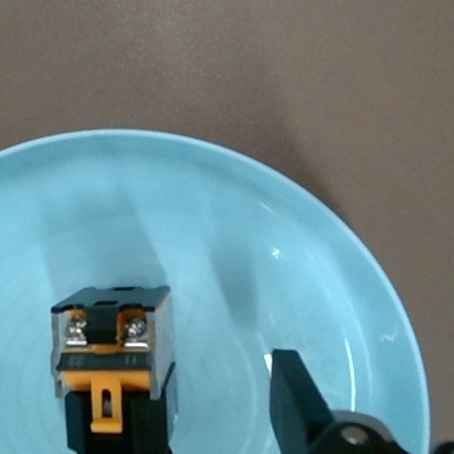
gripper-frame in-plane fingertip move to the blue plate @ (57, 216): left 2 cm, up 5 cm
